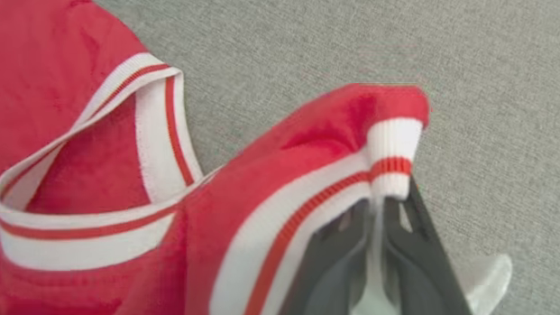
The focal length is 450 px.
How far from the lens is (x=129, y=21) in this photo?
0.734 feet

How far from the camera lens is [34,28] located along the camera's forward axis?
211 millimetres

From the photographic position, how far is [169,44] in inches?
8.72

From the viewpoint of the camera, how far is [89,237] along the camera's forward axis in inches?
6.77

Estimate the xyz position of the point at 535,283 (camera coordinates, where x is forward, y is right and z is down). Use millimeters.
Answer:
(198, 121, 61)

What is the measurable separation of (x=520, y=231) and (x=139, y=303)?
17.0 cm

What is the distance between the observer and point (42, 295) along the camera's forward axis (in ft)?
0.556

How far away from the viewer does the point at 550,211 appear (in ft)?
0.681

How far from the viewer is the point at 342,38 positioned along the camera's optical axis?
229mm

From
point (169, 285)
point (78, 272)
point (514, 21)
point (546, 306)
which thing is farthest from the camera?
point (514, 21)

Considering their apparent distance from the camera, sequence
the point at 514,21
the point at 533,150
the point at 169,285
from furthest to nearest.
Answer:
the point at 514,21
the point at 533,150
the point at 169,285

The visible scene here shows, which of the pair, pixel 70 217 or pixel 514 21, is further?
pixel 514 21

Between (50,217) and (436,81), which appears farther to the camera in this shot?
(436,81)

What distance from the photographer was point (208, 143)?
209 millimetres

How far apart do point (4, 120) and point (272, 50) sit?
11.7 centimetres

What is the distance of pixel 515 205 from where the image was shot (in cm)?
20.7

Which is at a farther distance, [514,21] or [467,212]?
[514,21]

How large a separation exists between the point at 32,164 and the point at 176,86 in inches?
2.52

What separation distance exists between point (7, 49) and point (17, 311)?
0.110 m

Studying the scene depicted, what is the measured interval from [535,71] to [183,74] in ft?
0.625

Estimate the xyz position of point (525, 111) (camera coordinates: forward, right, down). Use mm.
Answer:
(223, 133, -25)

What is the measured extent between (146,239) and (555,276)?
18.4 centimetres

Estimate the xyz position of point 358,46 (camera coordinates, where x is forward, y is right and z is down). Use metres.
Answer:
(0.228, 0.041, -0.058)
